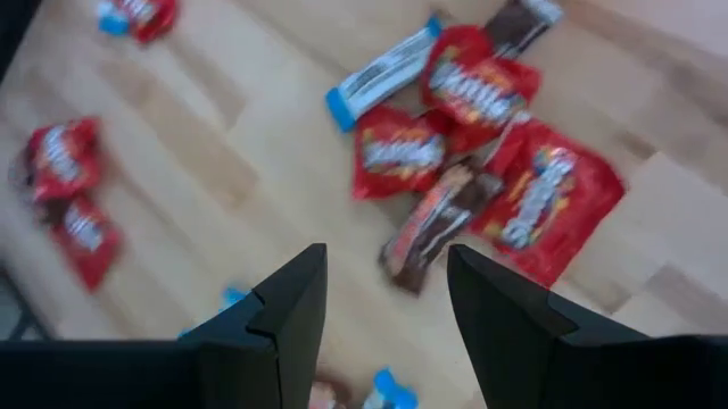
Question: find the forward offset of the brown bar near (438, 233) from the fingertips along the tool axis
[cm] Reply in plain English.
Answer: Close to 10.9 centimetres.

Question: sideways offset the brown bar near (438, 233) vs gripper
[cm] Reply in plain English.
Answer: Best guess: 3.6 centimetres to the right.

